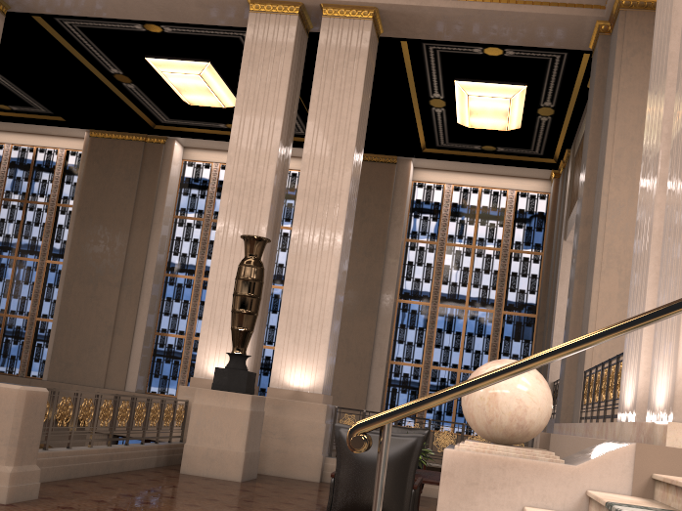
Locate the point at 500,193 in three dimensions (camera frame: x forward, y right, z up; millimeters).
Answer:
(18638, 3446, 1323)

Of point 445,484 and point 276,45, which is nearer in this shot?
point 445,484

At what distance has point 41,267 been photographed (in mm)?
19918

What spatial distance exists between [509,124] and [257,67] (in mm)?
5427

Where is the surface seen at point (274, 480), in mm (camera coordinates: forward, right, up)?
(10063, -786, -2658)

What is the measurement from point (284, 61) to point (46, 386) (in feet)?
32.8

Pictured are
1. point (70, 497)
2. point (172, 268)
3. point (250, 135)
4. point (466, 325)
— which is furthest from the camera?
point (172, 268)

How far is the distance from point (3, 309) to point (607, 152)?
48.3 ft

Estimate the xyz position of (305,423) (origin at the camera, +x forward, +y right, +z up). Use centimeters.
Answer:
(1068, -44, -210)

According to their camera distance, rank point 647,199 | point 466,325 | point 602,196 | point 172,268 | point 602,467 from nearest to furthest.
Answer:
point 602,467 → point 647,199 → point 602,196 → point 466,325 → point 172,268

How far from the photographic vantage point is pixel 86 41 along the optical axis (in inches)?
589

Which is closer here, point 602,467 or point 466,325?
point 602,467

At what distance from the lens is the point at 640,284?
567 cm

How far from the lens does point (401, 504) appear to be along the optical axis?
19.3 ft

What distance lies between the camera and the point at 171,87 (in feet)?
54.1

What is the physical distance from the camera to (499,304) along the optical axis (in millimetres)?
18162

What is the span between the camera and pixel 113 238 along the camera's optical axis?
1909 cm

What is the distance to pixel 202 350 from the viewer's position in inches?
447

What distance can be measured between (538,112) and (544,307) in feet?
13.7

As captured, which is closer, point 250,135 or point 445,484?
point 445,484

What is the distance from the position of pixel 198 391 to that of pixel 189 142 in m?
10.8

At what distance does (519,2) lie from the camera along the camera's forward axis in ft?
37.5

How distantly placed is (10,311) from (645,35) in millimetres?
15126
